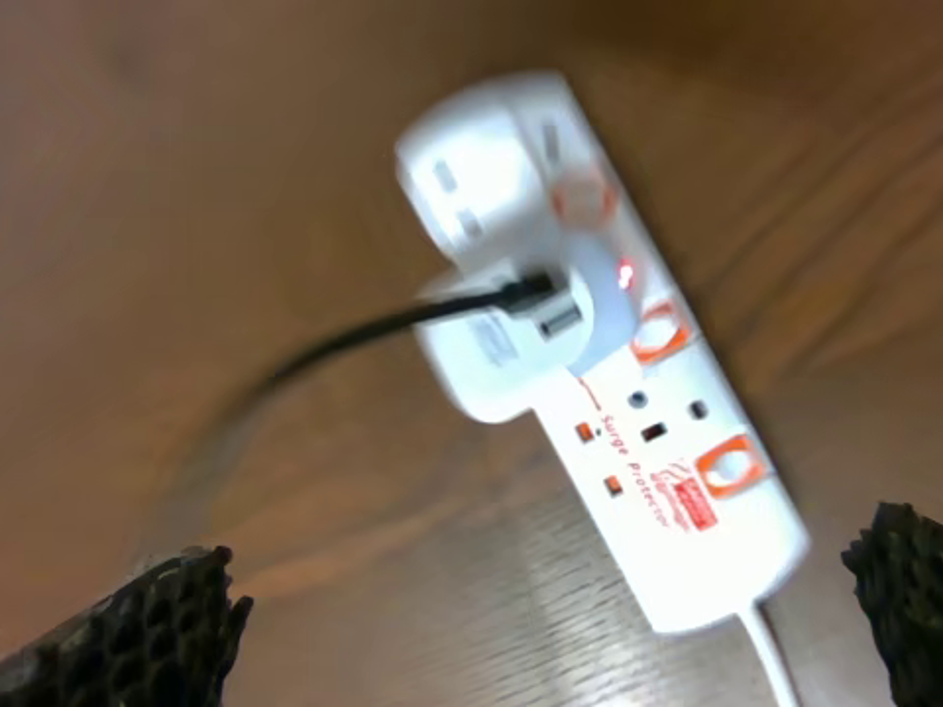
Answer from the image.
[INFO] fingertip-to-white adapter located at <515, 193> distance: 156 millimeters
